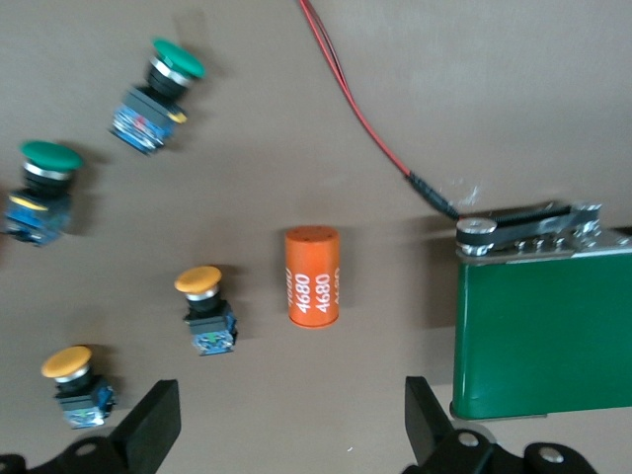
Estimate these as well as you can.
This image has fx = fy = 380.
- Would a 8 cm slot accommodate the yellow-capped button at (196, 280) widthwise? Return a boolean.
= True
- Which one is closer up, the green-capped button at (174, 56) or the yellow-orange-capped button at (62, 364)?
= green-capped button
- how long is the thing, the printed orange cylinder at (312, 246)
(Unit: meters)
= 0.087
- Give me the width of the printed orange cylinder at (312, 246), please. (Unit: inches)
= 1.7
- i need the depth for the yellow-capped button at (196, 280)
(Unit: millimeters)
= 330
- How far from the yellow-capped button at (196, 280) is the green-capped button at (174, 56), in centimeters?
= 17.6
